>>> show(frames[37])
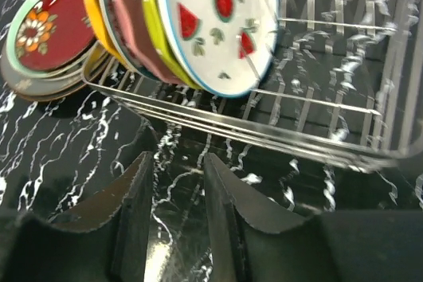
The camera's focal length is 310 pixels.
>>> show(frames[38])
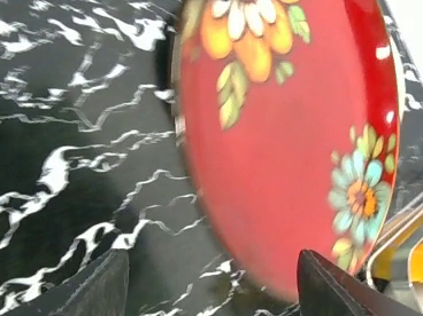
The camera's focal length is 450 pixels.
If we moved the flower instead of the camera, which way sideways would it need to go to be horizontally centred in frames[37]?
Right

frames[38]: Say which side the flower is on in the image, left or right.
Right

